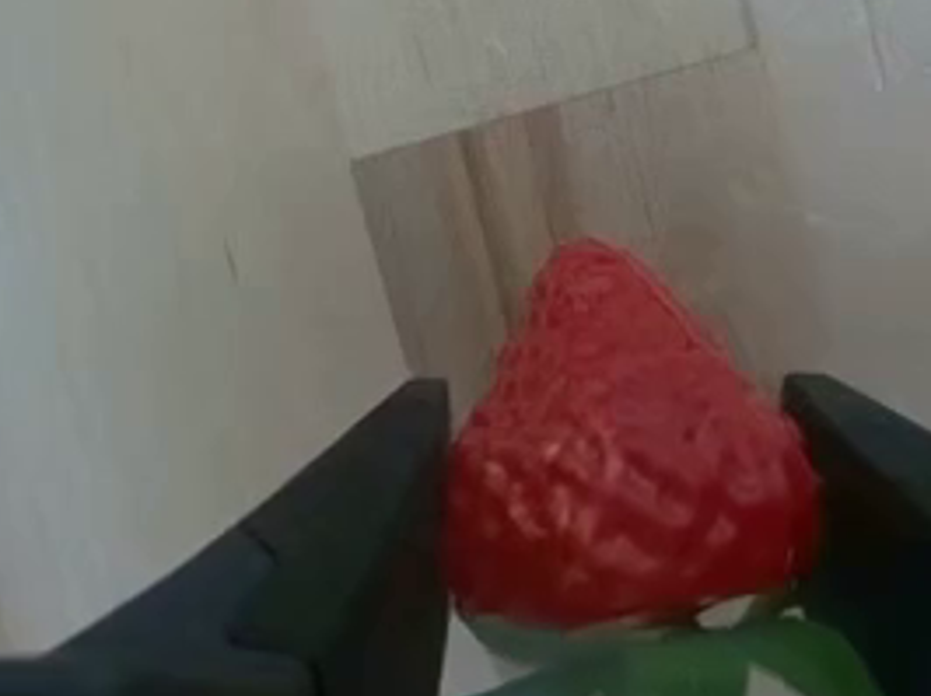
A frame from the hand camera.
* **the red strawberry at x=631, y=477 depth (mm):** 85
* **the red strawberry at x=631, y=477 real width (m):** 0.03
